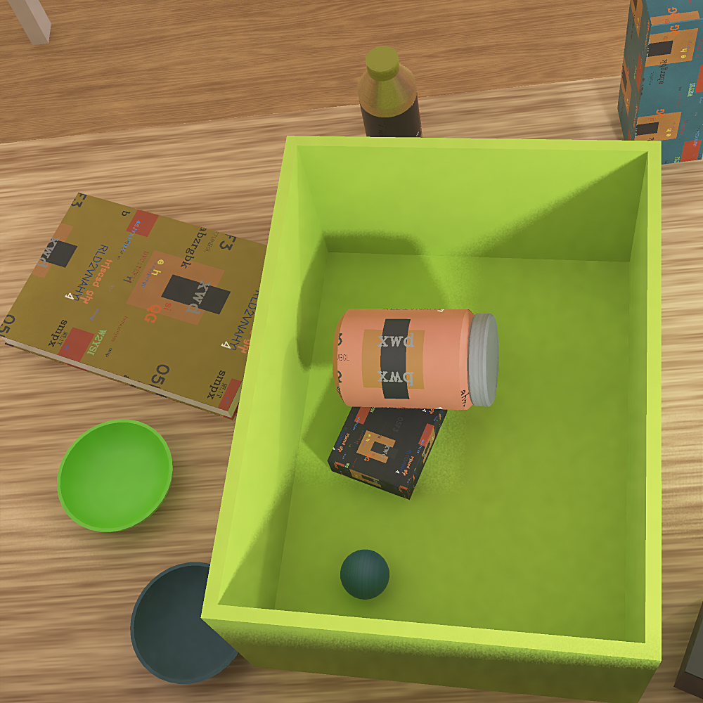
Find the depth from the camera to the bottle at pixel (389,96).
approximately 102.0 cm
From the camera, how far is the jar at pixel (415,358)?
approximately 87.0 cm
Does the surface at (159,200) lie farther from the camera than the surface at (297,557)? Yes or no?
yes
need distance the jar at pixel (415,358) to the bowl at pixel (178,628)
approximately 29.8 cm
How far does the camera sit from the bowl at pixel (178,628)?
approximately 91.7 cm
